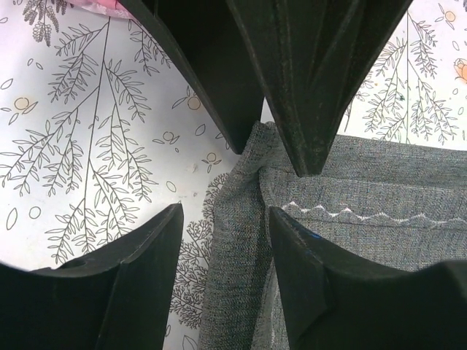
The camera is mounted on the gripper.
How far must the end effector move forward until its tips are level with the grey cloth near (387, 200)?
1.8 cm
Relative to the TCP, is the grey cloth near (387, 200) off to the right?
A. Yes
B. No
A
